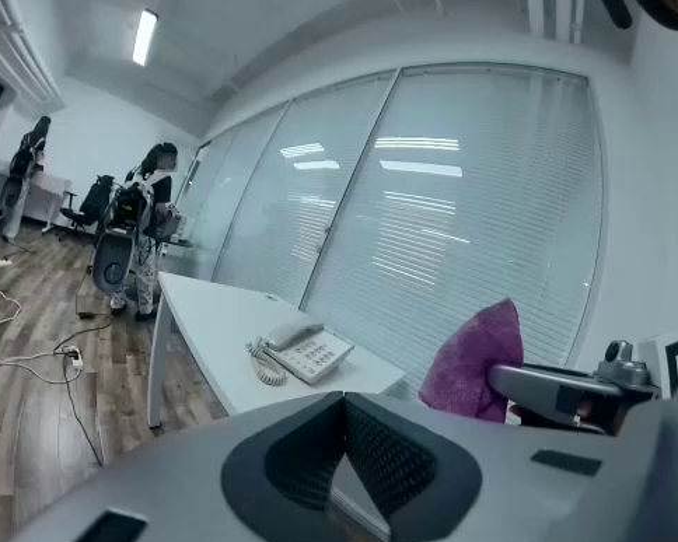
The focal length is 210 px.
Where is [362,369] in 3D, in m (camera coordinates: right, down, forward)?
(0.070, 0.298, 0.599)

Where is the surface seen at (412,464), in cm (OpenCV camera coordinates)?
(2.6, 6.7, 5.5)

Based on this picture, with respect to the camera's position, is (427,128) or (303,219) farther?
(303,219)

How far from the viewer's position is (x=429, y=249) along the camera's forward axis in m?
0.778

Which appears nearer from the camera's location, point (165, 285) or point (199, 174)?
point (165, 285)

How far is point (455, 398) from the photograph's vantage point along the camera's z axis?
146 millimetres

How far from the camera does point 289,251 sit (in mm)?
1194

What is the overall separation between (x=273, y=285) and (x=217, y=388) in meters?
0.940

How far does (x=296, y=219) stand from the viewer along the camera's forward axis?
1228mm

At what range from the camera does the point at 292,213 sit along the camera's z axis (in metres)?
1.263

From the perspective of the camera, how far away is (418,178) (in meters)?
0.871

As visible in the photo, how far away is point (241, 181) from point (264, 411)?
213.2 centimetres

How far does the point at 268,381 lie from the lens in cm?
35.1

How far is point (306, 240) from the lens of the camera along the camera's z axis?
3.730 feet

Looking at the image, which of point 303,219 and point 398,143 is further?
point 303,219

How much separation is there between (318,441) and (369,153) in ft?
3.985

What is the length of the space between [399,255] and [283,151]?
4.251ft

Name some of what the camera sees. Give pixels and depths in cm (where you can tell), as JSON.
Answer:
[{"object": "telephone", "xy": [301, 350], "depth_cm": 47.8}, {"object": "cloth", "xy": [476, 360], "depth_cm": 15.0}, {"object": "office chair", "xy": [98, 199]}]
